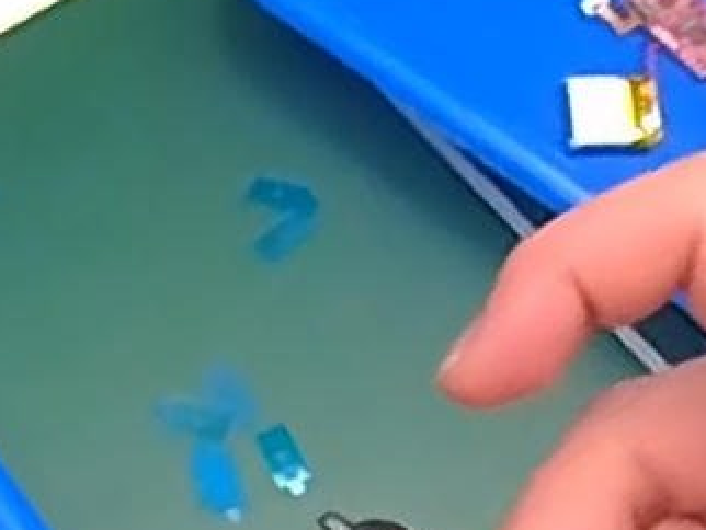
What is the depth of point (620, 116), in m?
0.394
